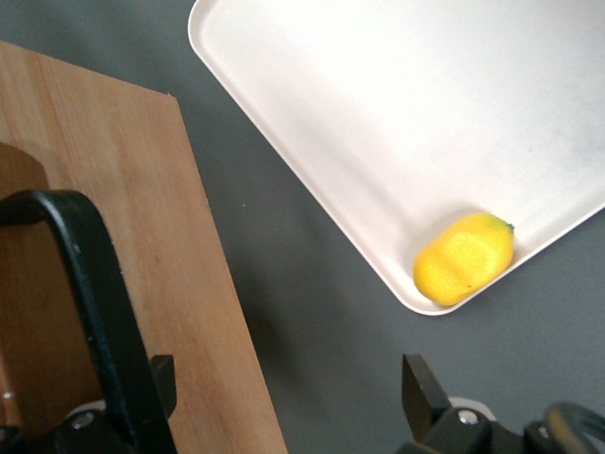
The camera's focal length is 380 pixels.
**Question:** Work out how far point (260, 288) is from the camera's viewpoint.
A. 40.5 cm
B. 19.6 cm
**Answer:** A

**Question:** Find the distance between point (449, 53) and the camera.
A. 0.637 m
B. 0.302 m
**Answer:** B

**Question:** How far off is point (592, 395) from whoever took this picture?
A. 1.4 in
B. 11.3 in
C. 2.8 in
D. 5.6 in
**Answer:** B

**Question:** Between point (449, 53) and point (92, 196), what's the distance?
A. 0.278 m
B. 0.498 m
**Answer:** A

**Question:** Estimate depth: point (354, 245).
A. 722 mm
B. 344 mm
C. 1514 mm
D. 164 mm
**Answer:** B

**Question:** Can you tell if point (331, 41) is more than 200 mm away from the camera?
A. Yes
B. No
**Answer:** A

